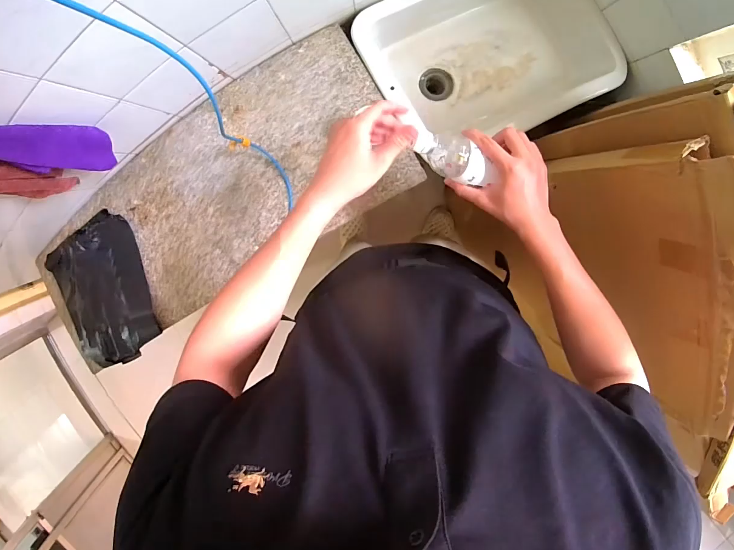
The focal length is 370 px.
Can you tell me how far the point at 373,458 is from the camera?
213 mm

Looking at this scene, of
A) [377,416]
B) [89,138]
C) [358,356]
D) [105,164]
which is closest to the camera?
[377,416]

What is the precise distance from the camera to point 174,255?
78.4 centimetres

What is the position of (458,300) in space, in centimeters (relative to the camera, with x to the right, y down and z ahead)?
(9.5, 2.7, 37.9)

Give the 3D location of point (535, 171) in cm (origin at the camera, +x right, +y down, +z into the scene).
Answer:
(20.9, -12.8, 41.6)

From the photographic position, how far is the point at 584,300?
40.3 cm

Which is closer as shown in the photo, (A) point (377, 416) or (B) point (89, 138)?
(A) point (377, 416)

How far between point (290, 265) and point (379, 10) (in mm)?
587

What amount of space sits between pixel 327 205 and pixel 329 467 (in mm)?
281

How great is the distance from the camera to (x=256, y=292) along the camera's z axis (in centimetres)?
39.3

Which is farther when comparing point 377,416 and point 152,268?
point 152,268

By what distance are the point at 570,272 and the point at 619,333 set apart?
104mm

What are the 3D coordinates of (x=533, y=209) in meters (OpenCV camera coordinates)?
(0.208, -0.080, 0.427)

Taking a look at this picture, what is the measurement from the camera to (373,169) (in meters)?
0.40

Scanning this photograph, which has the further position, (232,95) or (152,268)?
(152,268)

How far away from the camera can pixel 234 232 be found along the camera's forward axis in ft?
2.54

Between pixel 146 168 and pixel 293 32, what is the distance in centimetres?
45.5

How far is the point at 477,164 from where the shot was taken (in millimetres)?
436

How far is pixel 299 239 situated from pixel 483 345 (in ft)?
0.75

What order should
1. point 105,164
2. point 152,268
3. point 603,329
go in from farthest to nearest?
1. point 152,268
2. point 105,164
3. point 603,329

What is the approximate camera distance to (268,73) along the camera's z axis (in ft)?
2.23

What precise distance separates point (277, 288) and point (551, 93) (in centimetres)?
89.1

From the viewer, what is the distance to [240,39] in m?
0.55
